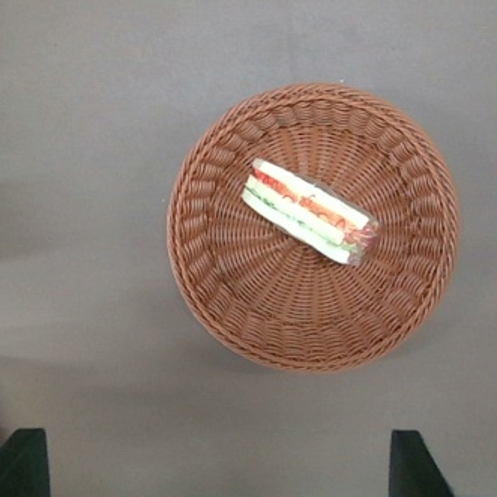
- Which way is the sandwich, left or right of the gripper jaws?
- right
- How far must the end effector move forward until its tips are level with the sandwich in centimeters? A rough figure will do. Say it as you would aloud.
- thirty-eight centimetres
